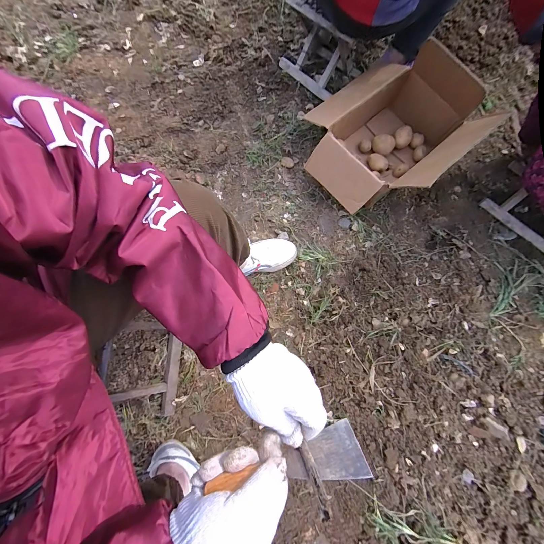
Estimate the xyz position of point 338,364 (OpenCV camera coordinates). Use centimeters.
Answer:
(19.0, 26.5, 72.9)

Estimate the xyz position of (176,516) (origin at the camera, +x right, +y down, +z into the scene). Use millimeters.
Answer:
(-95, 245, 255)

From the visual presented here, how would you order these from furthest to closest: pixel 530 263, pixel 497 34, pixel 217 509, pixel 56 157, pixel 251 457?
1. pixel 497 34
2. pixel 530 263
3. pixel 251 457
4. pixel 217 509
5. pixel 56 157

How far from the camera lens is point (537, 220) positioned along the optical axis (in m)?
0.861

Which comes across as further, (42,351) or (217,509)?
(217,509)

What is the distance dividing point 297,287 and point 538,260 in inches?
30.35

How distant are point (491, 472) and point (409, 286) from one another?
1.685 feet

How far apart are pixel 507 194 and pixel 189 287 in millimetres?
1114

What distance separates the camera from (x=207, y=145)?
900 millimetres

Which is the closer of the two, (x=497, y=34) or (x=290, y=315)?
(x=290, y=315)

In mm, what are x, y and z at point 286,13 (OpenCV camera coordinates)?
(59, -1035, 1019)

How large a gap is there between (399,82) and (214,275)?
95.2 cm

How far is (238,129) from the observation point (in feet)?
3.035

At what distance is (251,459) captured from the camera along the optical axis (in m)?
0.281

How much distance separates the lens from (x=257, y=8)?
1037 millimetres

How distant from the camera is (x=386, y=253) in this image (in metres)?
0.806

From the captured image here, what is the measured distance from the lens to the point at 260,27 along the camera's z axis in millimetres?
1001

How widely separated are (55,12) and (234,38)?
733 mm

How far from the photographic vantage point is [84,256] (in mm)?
235

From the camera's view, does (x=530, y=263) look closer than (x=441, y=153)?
No

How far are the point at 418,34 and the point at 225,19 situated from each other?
74.8cm

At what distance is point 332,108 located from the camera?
78.3cm

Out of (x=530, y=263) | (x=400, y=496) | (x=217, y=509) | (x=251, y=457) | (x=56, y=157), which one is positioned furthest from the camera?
(x=530, y=263)
